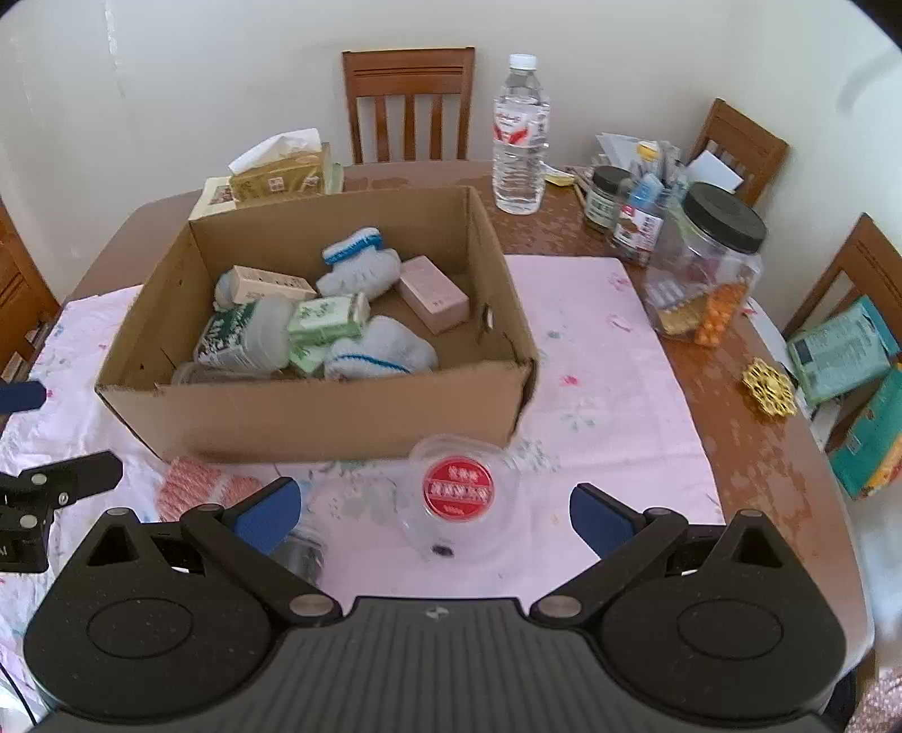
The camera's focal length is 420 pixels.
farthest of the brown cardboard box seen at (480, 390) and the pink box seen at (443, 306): pink box
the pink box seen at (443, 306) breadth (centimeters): 4.4
